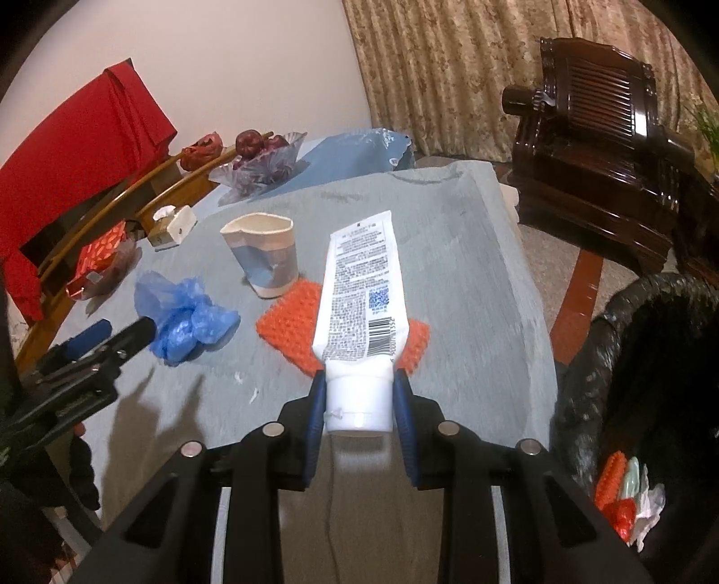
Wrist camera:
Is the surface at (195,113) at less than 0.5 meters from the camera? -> No.
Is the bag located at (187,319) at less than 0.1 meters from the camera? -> No.
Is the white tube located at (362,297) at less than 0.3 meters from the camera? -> Yes.
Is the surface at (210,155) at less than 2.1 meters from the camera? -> Yes.
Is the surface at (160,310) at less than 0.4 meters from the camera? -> Yes.
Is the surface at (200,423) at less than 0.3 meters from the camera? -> Yes.
